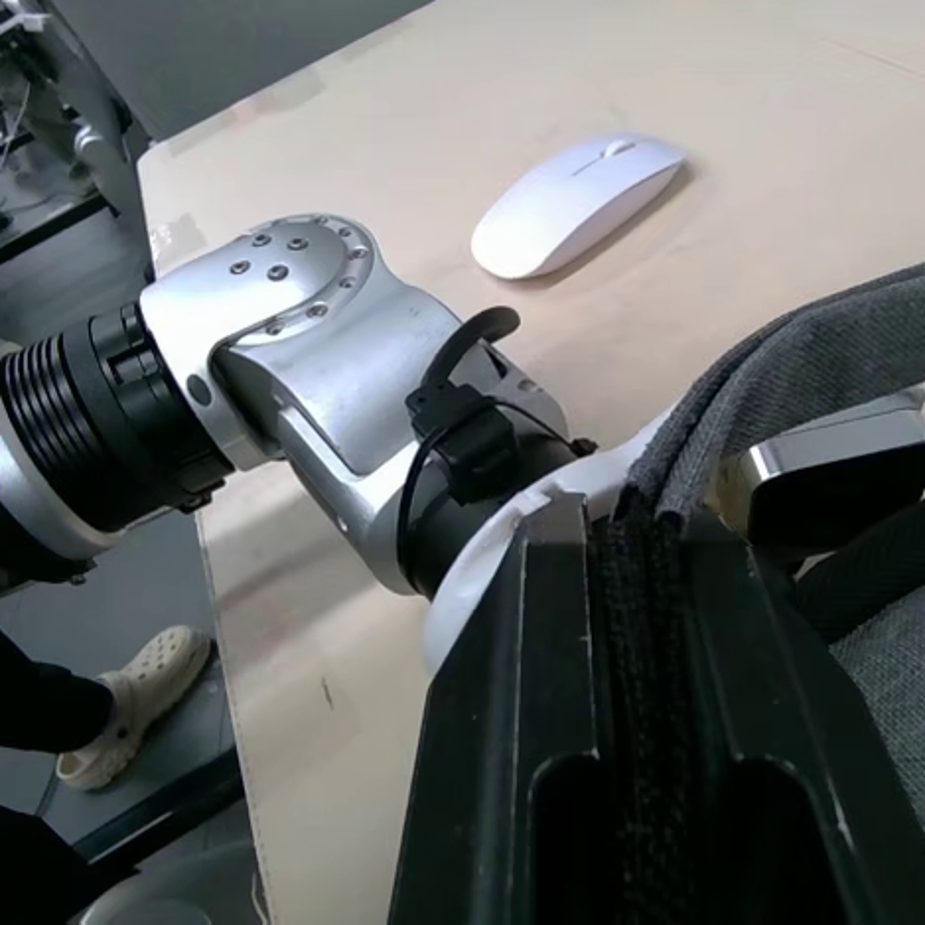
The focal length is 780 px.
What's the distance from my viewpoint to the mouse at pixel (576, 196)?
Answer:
Maybe 35.5 centimetres.
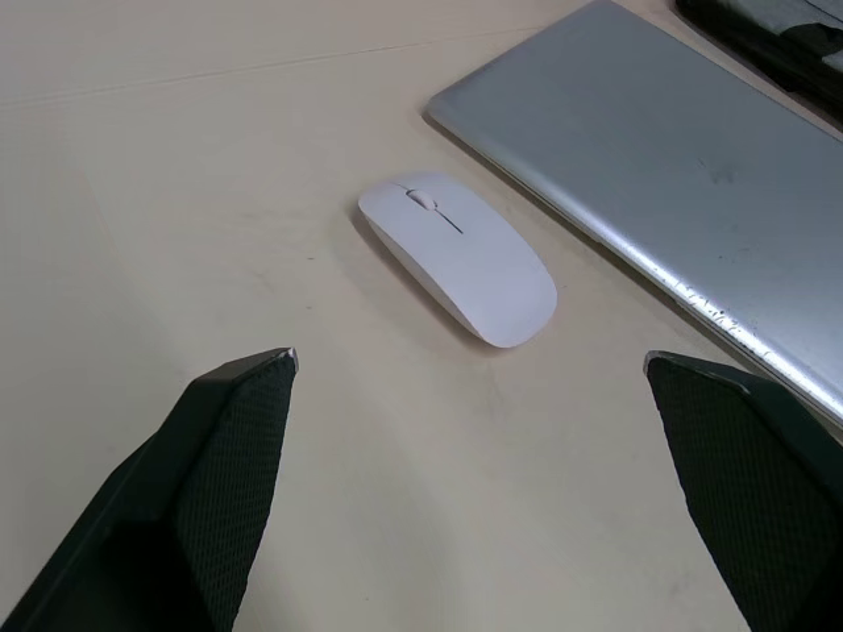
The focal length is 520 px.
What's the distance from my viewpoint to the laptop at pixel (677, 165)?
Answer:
Maybe 31.6 centimetres.
